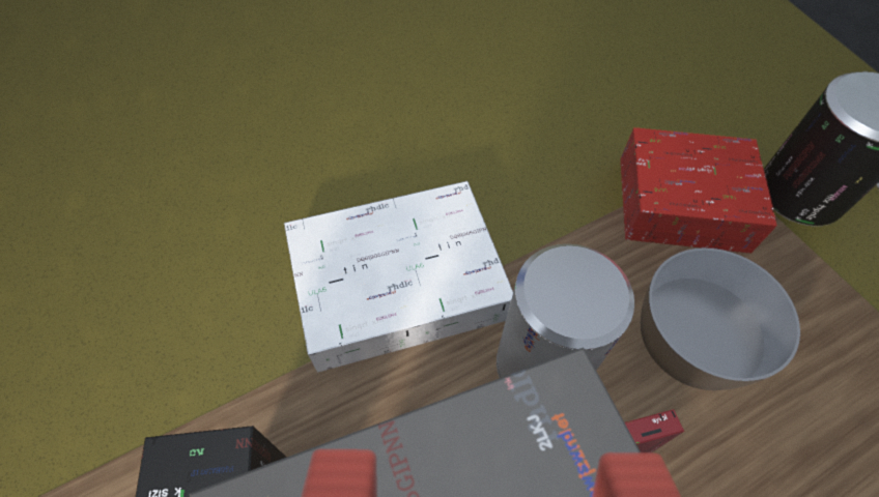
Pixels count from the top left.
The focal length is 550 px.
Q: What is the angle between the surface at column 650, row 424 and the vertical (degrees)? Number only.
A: 90
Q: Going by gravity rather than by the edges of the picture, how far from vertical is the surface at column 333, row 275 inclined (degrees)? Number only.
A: 90
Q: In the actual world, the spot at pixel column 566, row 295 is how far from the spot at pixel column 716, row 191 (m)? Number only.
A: 0.220
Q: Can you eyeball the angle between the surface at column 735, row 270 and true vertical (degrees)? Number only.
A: 7
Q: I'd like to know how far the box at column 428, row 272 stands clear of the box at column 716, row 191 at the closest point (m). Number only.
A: 0.120
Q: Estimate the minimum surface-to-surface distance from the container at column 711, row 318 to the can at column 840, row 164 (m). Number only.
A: 0.096
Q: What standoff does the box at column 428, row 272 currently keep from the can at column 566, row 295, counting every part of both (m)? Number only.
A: 0.010
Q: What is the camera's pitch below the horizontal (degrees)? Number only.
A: 58
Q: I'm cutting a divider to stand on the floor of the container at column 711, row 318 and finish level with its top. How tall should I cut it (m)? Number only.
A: 0.035
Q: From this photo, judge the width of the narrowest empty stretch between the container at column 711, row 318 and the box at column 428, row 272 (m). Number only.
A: 0.093
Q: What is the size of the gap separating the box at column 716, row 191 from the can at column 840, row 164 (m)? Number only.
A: 0.017
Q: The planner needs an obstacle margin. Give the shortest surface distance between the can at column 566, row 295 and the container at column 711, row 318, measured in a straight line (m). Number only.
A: 0.043
